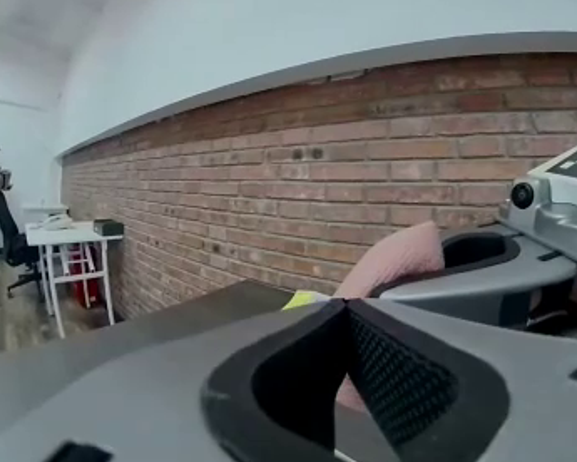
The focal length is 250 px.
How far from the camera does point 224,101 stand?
0.97 meters

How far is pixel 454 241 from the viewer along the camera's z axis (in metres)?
0.14

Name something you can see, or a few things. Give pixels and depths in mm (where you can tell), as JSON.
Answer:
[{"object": "box", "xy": [303, 297]}, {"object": "cloth", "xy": [393, 260], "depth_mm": 124}]

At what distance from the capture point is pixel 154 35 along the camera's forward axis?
1.11m

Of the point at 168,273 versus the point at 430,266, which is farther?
the point at 168,273

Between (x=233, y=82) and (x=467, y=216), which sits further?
(x=233, y=82)

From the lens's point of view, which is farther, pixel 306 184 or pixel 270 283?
pixel 270 283

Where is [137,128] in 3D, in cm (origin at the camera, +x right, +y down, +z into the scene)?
(-102.5, -62.9, 151.5)

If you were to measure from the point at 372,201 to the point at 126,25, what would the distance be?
225.2 cm

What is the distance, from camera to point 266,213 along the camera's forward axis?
2.959ft

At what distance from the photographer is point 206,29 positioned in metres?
0.82

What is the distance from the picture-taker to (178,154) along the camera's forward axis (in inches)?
47.68

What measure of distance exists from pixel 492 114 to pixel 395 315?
0.64 metres

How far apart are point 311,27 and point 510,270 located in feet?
2.40

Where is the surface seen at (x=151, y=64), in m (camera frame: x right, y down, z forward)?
(-0.773, -0.831, 1.115)

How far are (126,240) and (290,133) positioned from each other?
156.3cm

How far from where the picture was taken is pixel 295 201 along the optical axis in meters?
0.82

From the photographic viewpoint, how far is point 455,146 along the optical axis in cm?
51.2
